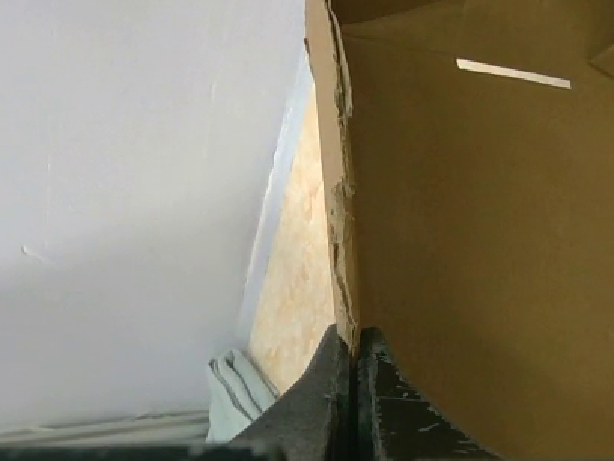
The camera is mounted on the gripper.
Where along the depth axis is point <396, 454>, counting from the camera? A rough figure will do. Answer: 7 cm
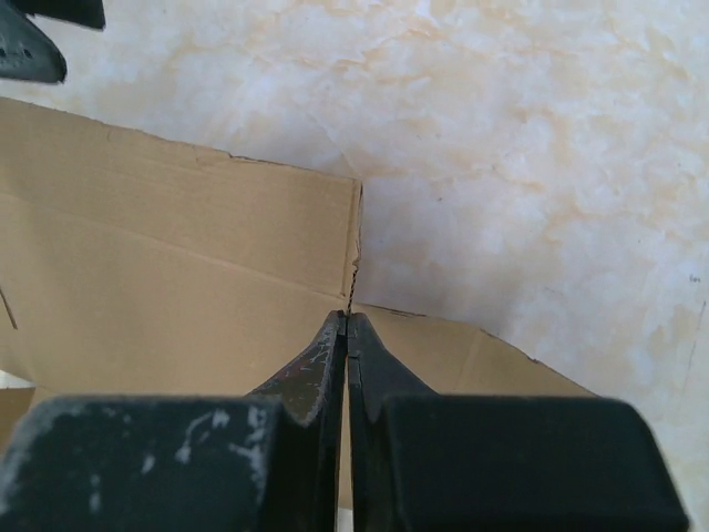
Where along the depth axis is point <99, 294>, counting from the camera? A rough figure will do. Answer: 26 cm
